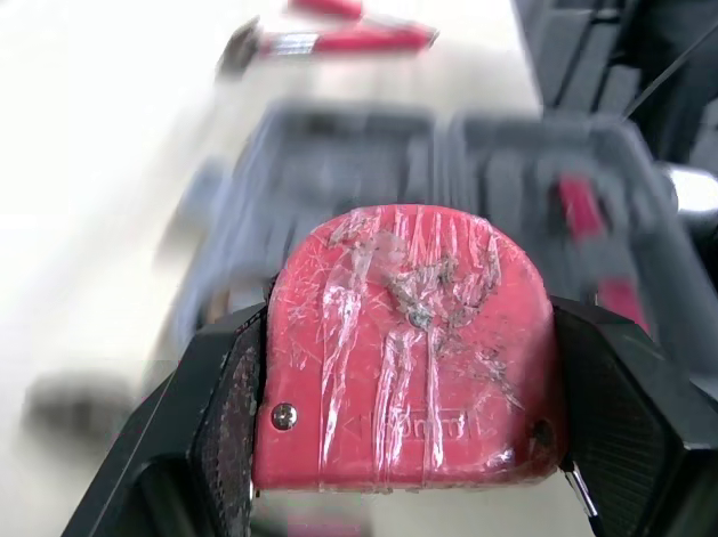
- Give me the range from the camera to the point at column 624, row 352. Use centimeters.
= 6.9
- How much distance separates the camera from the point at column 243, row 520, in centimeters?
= 7.3
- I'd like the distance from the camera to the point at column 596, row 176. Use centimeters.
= 26.3
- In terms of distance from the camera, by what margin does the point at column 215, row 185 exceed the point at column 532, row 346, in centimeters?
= 18.2
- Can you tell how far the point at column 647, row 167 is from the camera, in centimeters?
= 25.8
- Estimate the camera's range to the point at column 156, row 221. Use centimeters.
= 27.2
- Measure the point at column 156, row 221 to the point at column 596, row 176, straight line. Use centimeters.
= 26.4
